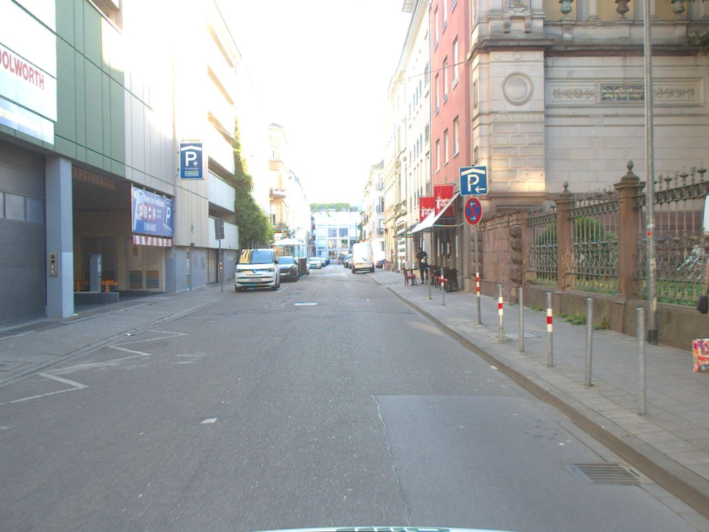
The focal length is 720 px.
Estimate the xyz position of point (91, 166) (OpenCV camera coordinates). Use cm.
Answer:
(-764, -276, 2072)

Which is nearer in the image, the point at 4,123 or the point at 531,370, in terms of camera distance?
the point at 531,370

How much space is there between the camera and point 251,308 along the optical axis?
21.3m

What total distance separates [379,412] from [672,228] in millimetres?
6367

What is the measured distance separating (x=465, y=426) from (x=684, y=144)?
72.0 ft

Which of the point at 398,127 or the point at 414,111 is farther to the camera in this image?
the point at 398,127

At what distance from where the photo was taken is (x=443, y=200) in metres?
28.6

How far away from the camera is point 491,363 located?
34.6 feet

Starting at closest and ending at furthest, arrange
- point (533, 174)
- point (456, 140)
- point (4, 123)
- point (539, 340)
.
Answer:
1. point (539, 340)
2. point (4, 123)
3. point (533, 174)
4. point (456, 140)

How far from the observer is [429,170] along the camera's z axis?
38807mm

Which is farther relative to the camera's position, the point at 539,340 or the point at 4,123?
the point at 4,123

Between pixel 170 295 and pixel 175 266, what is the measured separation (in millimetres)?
2719

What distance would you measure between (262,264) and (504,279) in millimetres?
14317

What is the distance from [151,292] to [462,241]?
12.5 meters

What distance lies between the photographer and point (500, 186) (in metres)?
24.2

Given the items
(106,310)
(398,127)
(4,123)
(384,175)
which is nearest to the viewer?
(4,123)

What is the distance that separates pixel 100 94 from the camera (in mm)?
20995

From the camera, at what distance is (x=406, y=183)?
5189 centimetres

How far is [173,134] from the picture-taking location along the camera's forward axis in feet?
99.4

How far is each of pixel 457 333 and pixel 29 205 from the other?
1144cm

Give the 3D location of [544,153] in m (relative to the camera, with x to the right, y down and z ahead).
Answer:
(6.47, -3.64, 24.37)

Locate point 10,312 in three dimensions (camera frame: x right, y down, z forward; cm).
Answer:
(-771, 100, 1607)

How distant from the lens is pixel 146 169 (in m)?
25.9
